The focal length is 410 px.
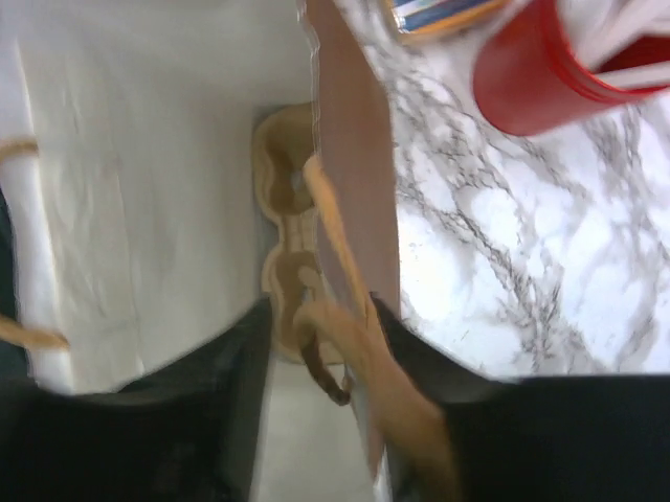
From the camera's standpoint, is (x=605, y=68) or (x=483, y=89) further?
(x=483, y=89)

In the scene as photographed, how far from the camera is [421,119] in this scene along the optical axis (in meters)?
0.392

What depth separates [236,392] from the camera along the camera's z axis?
0.095 meters

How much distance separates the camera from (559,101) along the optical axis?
11.30 inches

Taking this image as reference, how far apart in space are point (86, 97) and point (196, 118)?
107 millimetres

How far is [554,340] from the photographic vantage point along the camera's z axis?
1.377 ft

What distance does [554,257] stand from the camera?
409mm

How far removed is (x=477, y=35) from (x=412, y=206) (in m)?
0.171

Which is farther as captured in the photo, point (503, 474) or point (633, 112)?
point (633, 112)

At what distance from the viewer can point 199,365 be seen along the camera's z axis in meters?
0.087

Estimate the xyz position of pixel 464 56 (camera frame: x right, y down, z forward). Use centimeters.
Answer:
(11.9, -18.5, 38.5)

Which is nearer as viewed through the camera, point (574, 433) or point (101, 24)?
point (574, 433)

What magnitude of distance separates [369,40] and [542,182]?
216 millimetres

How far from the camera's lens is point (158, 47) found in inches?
15.07

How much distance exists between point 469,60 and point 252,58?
0.204 meters

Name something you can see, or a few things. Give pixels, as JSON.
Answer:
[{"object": "paper handle", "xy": [351, 324]}, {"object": "bag wall", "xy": [356, 157]}]

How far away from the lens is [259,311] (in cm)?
13.4

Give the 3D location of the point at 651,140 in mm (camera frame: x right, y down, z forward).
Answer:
(306, -110, 395)
